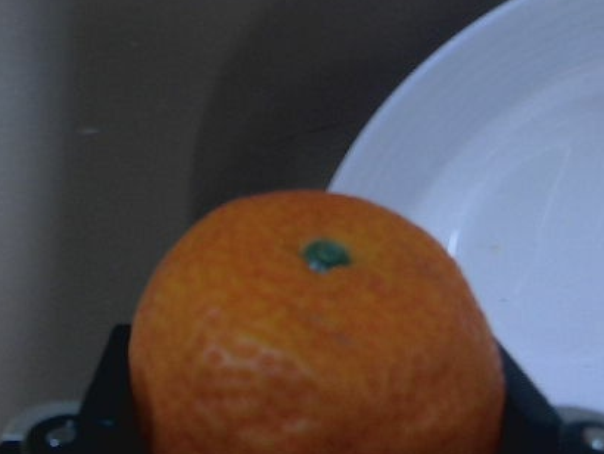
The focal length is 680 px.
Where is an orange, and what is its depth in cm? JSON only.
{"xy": [313, 345], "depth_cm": 12.0}
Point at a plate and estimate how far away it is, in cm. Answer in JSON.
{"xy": [539, 143], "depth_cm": 22.4}
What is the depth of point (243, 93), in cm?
23.4
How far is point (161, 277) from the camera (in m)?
0.143
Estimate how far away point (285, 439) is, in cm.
11.7
